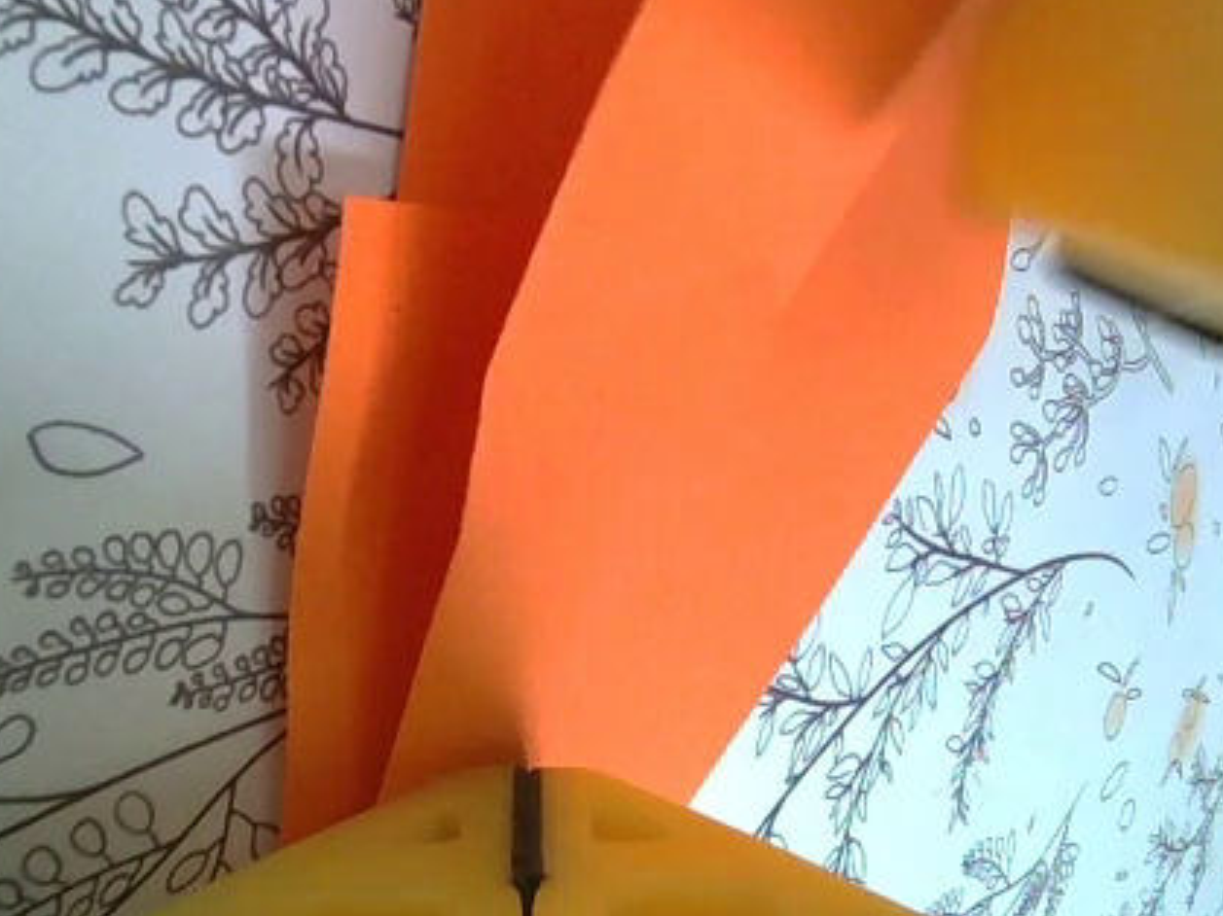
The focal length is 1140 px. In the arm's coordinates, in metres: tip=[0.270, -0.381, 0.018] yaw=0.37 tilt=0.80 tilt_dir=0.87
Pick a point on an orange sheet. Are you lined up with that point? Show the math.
Orange sheet: at (699, 290)
Spot straight below the gripper: (493, 807)
Gap right in the image ≈ 0.017 m
Gap up in the image ≈ 0.043 m
Image right, in the arm's axes = (cos(yaw), sin(yaw)) = (cos(0.37), sin(0.37)) = (0.932, 0.362)
Image up, in the arm's axes = (-sin(yaw), cos(yaw)) = (-0.362, 0.932)
Move = gap right · image right + gap up · image up = 0.017 · (0.932, 0.362) + 0.043 · (-0.362, 0.932) = (0.000, 0.046) m
New position = tip + move = (0.270, -0.381) + (0.000, 0.046) = (0.270, -0.335) m
Length of the move = √(0.000² + 0.046²) = 0.046 m
Lined up (within 0.02 m)? 0.046 ≥ 0.02, so no
